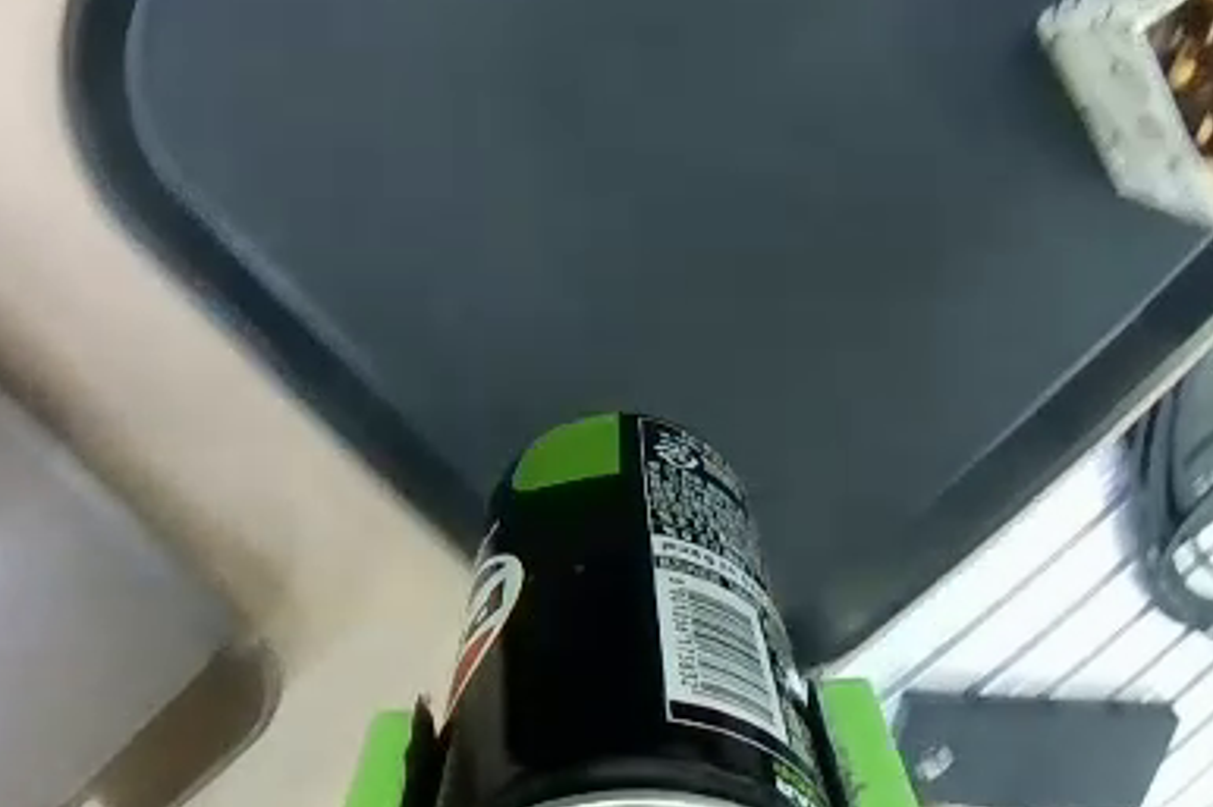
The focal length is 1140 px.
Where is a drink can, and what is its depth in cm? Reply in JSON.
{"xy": [630, 717], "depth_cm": 11.9}
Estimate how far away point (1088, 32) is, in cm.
23.0
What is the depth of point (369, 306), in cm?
28.1
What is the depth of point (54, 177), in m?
0.271
